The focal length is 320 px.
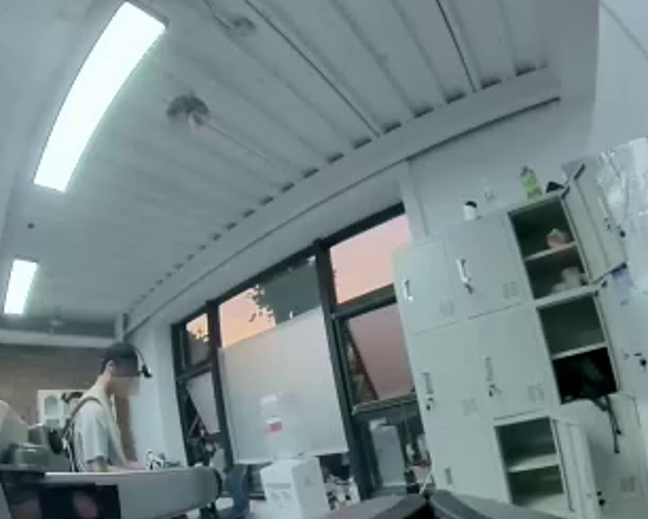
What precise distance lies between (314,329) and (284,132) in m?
1.538

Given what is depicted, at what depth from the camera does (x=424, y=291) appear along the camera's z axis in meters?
1.425

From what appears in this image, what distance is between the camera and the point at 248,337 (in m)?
3.336

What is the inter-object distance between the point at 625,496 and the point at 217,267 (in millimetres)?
3513

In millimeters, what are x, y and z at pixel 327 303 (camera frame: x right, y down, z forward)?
(19, 359, 2669)

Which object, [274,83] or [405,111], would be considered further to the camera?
[405,111]

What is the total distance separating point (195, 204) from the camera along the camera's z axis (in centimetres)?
287.8

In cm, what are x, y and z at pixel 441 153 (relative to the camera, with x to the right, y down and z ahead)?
(76.0, -75.4, 211.9)

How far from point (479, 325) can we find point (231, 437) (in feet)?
9.921

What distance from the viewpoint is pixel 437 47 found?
1.708m

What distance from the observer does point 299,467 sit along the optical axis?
1.798m

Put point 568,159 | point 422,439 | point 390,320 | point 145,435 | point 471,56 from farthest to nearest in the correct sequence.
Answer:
point 145,435 → point 390,320 → point 422,439 → point 471,56 → point 568,159

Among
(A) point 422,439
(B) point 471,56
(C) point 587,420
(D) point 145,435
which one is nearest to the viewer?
(C) point 587,420

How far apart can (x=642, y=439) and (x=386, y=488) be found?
6.306 ft

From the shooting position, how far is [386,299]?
93.50 inches

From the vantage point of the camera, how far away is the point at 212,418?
3.458m

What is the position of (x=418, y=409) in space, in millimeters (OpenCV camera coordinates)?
(636, 1066, 2045)

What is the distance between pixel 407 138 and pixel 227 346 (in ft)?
9.006

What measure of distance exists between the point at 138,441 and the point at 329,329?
351.0cm

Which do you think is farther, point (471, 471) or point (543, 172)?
point (543, 172)

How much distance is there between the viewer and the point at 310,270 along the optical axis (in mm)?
3009

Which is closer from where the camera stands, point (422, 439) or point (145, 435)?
point (422, 439)

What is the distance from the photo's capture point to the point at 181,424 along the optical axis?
12.355ft
